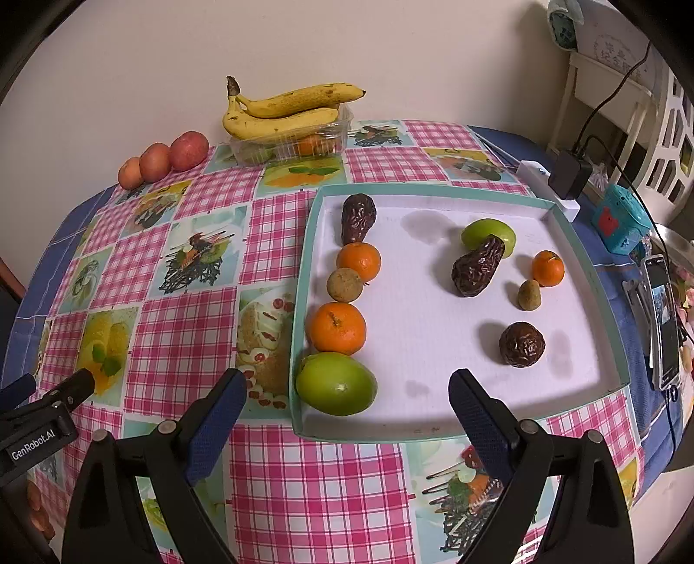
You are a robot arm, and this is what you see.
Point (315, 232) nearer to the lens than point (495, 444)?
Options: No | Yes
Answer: No
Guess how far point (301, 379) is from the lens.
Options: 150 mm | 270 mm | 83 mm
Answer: 150 mm
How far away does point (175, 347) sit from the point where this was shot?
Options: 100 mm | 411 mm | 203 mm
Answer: 203 mm
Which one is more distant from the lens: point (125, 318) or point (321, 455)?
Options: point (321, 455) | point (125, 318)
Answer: point (125, 318)
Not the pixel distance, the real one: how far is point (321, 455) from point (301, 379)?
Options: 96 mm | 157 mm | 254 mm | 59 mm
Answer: 59 mm
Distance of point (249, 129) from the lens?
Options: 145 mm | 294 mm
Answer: 294 mm
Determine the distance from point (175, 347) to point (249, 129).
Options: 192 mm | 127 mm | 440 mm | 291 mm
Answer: 291 mm
